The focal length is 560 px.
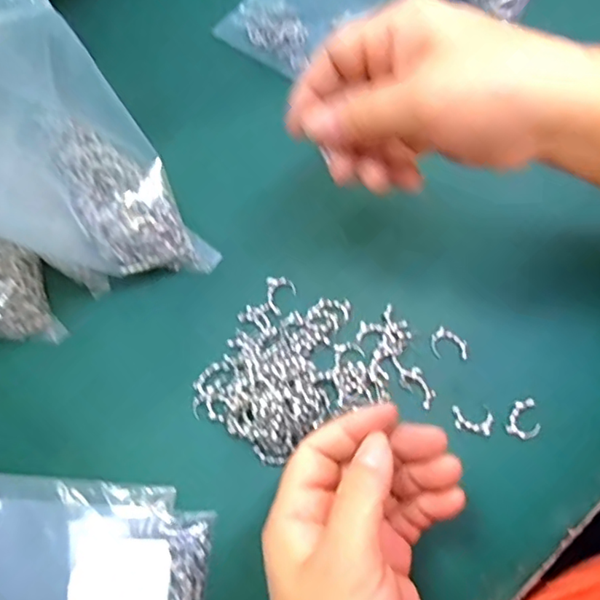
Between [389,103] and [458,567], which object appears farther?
[458,567]

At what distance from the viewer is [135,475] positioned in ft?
0.952

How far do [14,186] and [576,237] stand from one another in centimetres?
32.3

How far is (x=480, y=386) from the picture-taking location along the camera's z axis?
1.012ft

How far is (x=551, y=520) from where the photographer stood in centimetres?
28.8

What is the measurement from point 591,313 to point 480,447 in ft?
0.350

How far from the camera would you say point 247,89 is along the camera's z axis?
0.364 metres

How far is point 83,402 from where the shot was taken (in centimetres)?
30.4

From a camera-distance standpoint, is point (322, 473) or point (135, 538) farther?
point (135, 538)

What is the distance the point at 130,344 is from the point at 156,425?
49 mm

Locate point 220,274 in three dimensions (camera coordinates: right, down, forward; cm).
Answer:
(-4.7, -1.5, 33.2)

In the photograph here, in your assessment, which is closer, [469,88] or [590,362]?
[469,88]

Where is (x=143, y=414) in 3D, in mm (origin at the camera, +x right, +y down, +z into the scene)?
(-84, 62, 302)

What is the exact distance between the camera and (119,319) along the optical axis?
0.322m

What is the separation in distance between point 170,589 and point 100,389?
10.8cm

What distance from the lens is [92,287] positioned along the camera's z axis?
325mm

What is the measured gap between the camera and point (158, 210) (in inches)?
12.40

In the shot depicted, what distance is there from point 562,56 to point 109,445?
0.910ft

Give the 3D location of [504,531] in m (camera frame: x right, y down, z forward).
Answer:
(0.104, 0.118, 0.286)

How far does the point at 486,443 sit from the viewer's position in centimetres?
29.9

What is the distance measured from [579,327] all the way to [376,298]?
11.9 centimetres

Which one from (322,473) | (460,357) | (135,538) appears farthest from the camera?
(460,357)

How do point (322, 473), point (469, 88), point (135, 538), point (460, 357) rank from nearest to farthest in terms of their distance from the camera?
1. point (469, 88)
2. point (322, 473)
3. point (135, 538)
4. point (460, 357)
